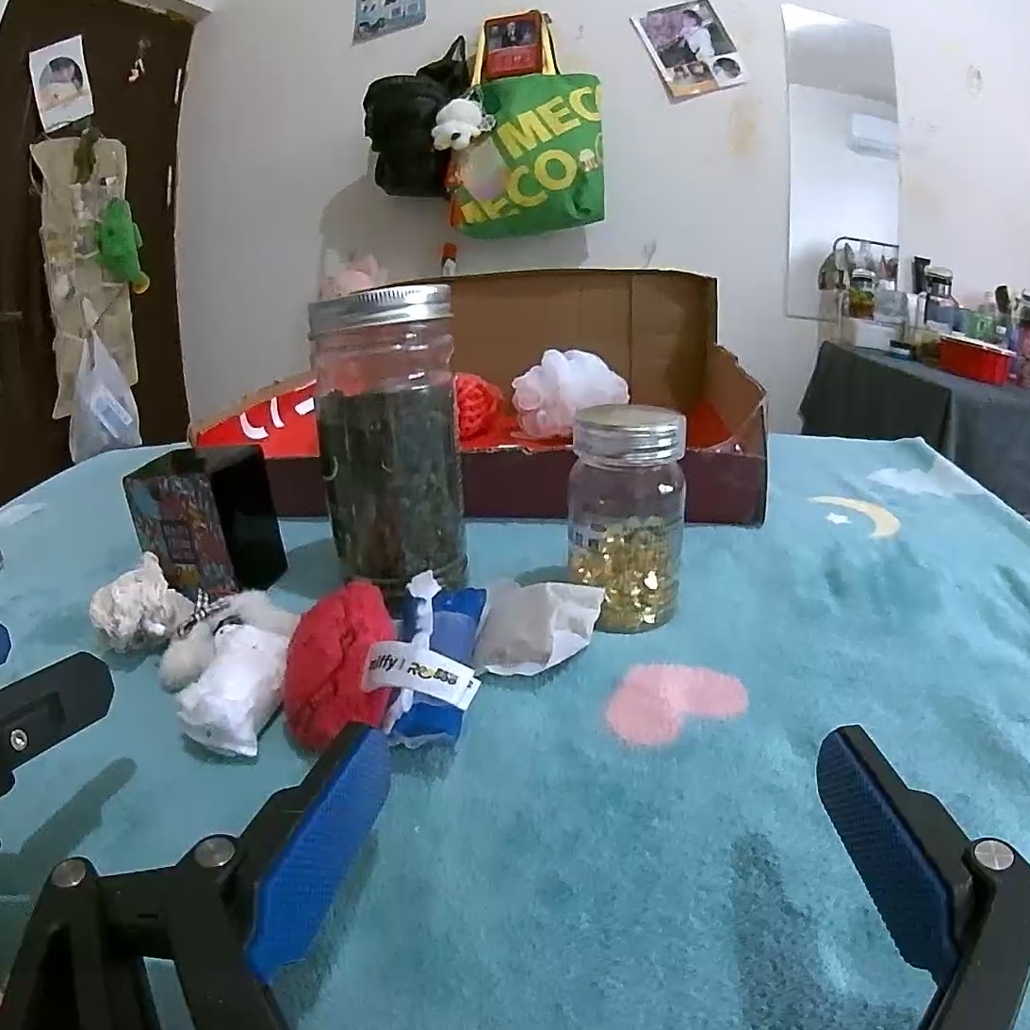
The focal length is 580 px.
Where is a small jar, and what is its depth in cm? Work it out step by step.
Pixel: (629, 478)
Edge pixels: (570, 517), (684, 519)
Apparent span = sqrt((684 - 570)^2 + (519 - 517)^2) = 114 px
Real span: about 4.2 cm
Distance = focal length * real span / apparent span = 580 * 4.2 / 114 = 21.4 cm
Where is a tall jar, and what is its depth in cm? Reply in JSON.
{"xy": [382, 346], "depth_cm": 18.1}
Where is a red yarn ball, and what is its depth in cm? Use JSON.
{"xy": [324, 694], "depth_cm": 14.1}
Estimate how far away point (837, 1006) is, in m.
0.087
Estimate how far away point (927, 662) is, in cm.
19.3
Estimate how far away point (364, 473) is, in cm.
19.9
